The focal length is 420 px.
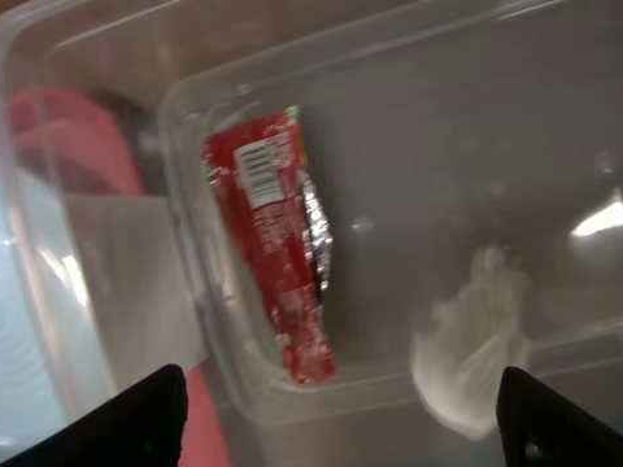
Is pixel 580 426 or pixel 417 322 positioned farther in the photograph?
pixel 417 322

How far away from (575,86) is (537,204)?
0.189 ft

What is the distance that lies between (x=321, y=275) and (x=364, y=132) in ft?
0.243

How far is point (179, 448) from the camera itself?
9.4cm

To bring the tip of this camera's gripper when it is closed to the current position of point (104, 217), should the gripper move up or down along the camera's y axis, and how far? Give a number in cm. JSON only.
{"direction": "up", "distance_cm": 4.1}

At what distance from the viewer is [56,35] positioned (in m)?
0.130

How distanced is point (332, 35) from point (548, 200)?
0.426 feet

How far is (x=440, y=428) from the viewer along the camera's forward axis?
21.2 cm

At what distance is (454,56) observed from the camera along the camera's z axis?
0.197 metres

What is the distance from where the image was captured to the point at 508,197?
0.197 metres

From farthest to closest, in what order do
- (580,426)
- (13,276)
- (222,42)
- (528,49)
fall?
(13,276)
(222,42)
(528,49)
(580,426)

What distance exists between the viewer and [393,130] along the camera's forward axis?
0.676ft

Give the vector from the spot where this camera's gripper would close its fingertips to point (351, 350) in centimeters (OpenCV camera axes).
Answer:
(1.4, 2.7, 12.4)

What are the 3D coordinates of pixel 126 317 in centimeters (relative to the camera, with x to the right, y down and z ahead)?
(-7.0, 3.2, 16.6)

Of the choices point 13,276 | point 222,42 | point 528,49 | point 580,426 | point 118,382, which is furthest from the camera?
point 13,276

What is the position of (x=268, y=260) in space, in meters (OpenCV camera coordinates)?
(-0.020, 0.013, 0.202)

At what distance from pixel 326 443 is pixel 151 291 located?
12.3cm

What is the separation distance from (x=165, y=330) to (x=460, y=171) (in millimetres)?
156

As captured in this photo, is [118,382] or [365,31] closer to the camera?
[118,382]

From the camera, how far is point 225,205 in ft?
0.700

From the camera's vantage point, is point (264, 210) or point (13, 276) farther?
point (13, 276)

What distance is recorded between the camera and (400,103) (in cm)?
20.5

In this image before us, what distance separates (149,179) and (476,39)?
17.8 cm

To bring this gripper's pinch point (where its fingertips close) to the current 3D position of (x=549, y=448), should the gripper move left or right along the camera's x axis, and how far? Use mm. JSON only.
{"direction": "right", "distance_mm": 35}

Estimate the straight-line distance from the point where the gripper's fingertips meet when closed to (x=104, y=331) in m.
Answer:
0.098

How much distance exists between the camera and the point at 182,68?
0.220 meters

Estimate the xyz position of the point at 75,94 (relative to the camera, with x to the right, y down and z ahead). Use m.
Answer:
(-0.099, -0.059, 0.183)
